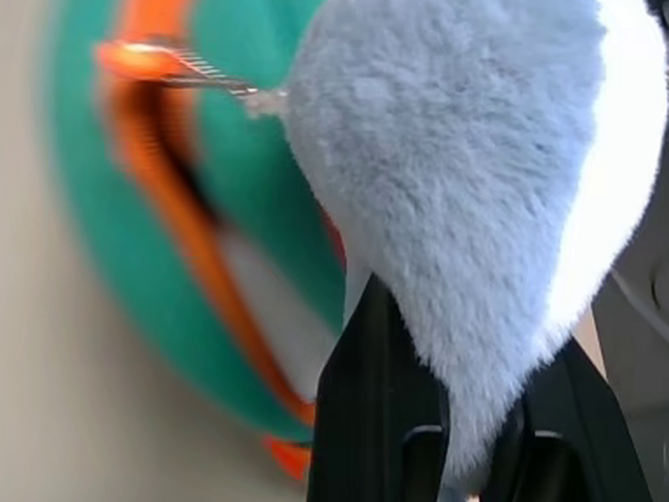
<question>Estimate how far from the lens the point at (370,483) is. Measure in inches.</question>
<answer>3.1 inches</answer>
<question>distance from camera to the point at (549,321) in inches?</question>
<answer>3.6 inches</answer>
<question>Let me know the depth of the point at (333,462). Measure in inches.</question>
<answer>3.2 inches</answer>
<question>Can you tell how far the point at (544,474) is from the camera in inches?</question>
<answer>3.5 inches</answer>
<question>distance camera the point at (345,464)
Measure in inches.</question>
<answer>3.2 inches</answer>
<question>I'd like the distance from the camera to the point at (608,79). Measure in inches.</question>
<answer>3.6 inches</answer>
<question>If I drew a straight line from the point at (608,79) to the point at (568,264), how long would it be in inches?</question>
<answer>1.0 inches</answer>
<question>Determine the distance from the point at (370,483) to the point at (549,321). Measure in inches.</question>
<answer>1.3 inches</answer>
